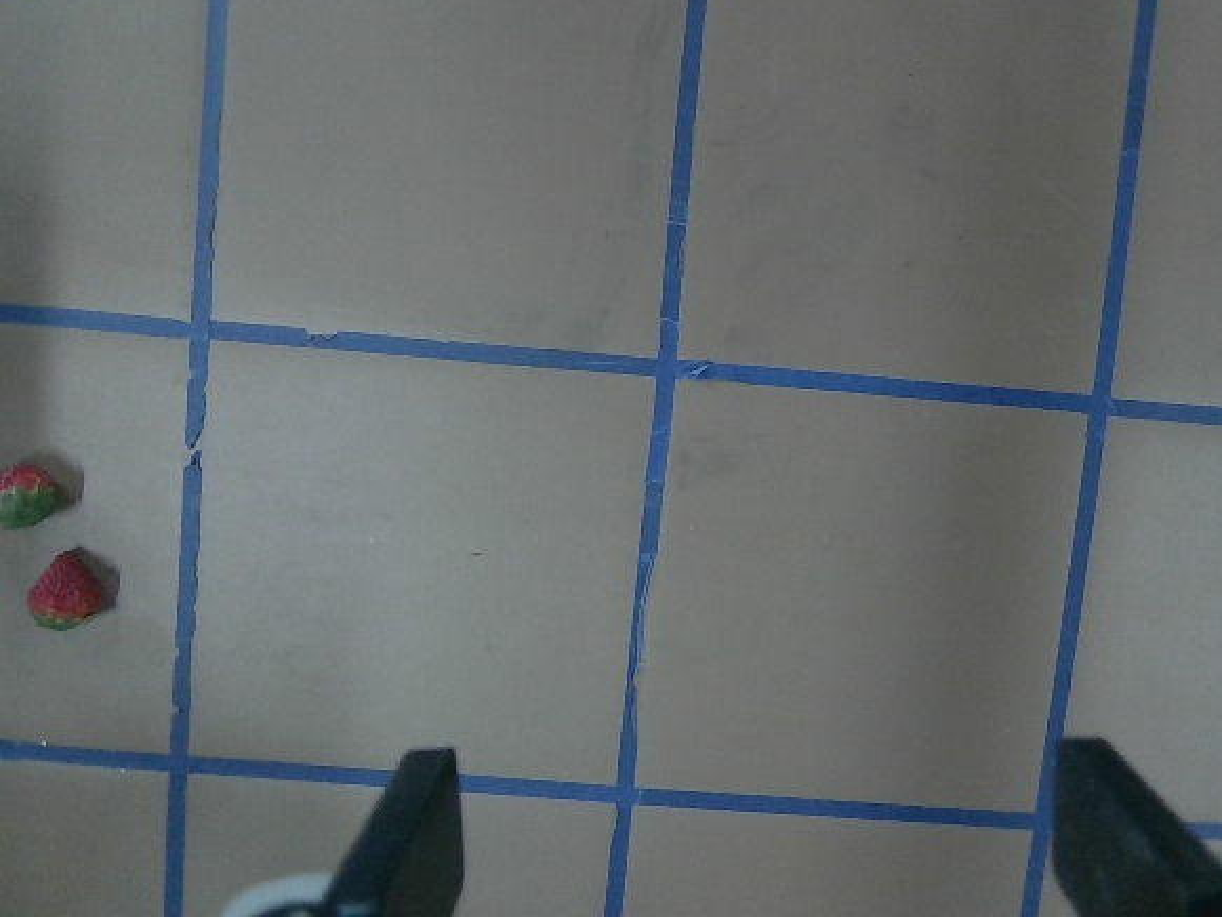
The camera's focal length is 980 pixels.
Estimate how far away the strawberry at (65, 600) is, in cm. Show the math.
Physical size ~ 3.1 cm
Endpoints: (46, 571), (80, 622)
Size in pixels = sqrt((80 - 46)**2 + (622 - 571)**2) = 61 px
Distance from the camera = focal length * physical size / size in pixels = 980 * 3.1 / 61 = 49.8 cm
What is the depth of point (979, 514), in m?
0.535
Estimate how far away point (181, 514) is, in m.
0.518
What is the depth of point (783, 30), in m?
0.505
